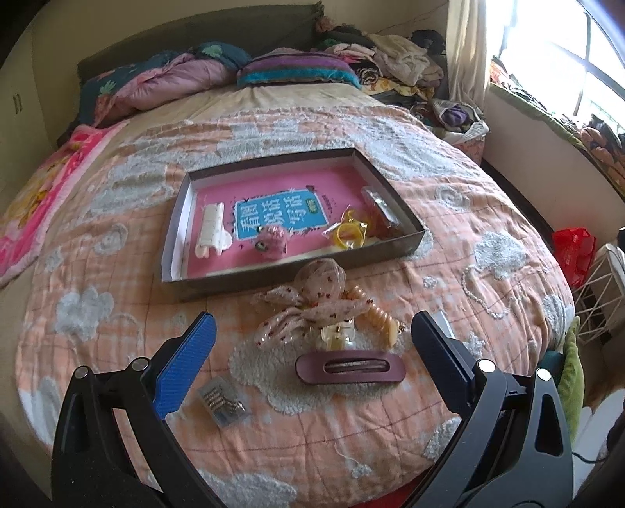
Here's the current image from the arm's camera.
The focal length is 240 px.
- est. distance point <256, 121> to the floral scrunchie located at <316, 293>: 56.6cm
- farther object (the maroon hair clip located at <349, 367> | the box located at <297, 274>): the box
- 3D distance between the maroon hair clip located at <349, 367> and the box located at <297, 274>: 10.9cm
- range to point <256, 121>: 59.2cm
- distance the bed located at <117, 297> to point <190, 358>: 25.0cm
